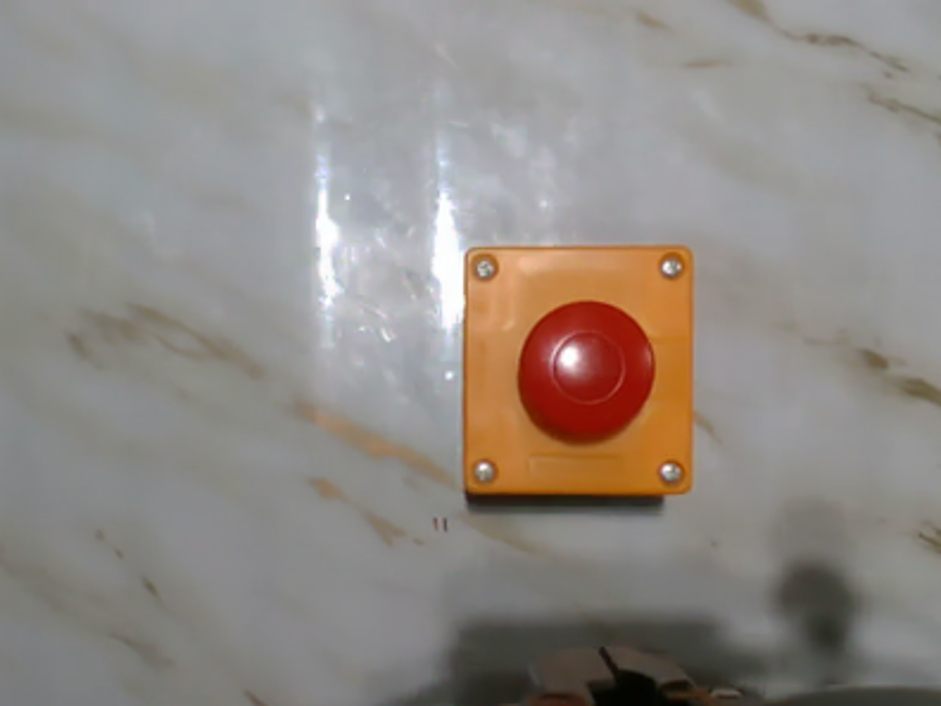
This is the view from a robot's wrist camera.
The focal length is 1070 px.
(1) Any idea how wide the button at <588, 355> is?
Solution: 39mm
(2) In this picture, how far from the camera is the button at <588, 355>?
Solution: 321mm
